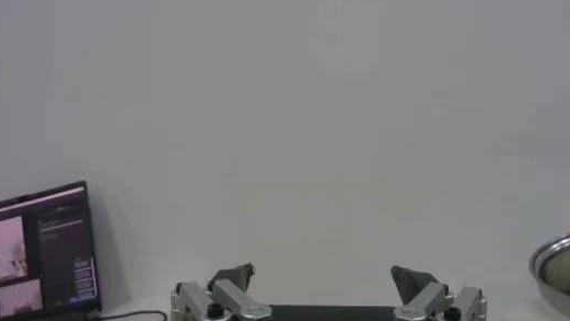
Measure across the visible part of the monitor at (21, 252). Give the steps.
Real size ~ 22.8 cm
Edge pixels: (12, 199), (32, 318)
Size in pixels = sqrt((32 - 12)**2 + (318 - 199)**2) = 121 px
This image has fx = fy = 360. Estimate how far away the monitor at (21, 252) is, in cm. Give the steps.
Distance from the camera = focal length * real size / size in pixels = 360 * 22.8 / 121 = 67.8 cm
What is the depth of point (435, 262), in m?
0.64
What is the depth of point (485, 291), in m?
0.64
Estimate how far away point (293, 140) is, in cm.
65.6
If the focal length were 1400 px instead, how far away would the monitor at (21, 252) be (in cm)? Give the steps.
Distance from the camera = focal length * real size / size in pixels = 1400 * 22.8 / 121 = 263.8 cm
